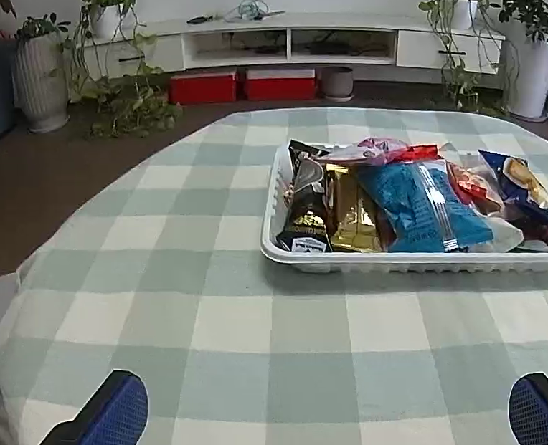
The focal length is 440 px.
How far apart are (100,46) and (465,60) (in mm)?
1904

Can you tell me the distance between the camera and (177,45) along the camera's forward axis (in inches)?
83.68

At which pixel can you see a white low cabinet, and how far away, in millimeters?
(313, 43), 2401 millimeters

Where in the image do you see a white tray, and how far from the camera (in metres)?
(424, 265), 0.342 metres

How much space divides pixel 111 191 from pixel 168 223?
113 millimetres

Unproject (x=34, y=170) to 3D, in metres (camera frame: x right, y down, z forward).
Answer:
(-1.137, -0.258, 1.867)

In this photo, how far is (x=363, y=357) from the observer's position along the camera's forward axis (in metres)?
0.282

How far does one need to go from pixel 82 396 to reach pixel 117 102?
87.82 inches

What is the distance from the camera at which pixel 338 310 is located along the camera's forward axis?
12.63 inches

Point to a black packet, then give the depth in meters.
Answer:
(309,208), 0.385 meters

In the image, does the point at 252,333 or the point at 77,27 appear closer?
the point at 252,333

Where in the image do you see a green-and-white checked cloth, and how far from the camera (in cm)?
(341, 401), 25.3 cm

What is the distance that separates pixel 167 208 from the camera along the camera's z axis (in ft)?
1.501

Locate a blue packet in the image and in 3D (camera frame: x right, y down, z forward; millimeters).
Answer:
(417, 208), at (116, -13, 347)

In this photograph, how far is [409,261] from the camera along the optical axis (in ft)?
1.060

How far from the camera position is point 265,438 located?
23.5 centimetres

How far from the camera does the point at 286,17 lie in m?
2.218

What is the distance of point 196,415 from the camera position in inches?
9.85

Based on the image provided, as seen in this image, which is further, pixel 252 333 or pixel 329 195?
pixel 329 195

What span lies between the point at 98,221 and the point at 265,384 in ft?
0.896

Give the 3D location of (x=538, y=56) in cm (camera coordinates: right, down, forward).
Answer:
(136.5, -91.1, 192.2)
